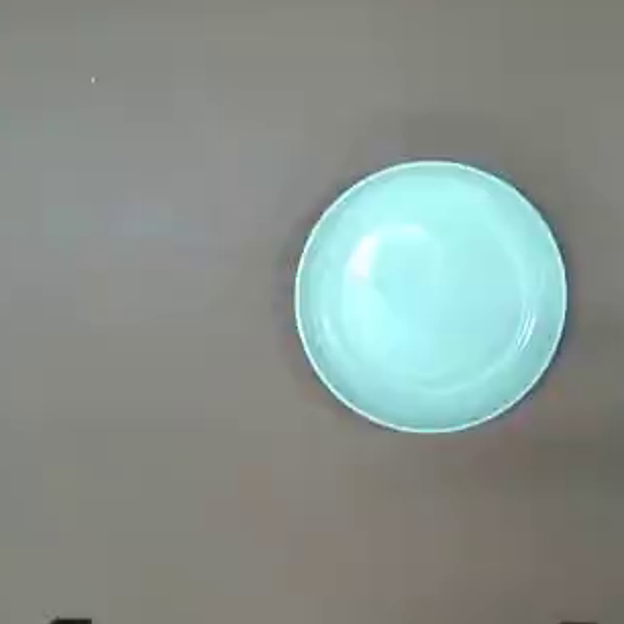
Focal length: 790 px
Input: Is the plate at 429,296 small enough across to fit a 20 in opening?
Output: Yes
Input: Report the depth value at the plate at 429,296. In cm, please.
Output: ~59.7 cm
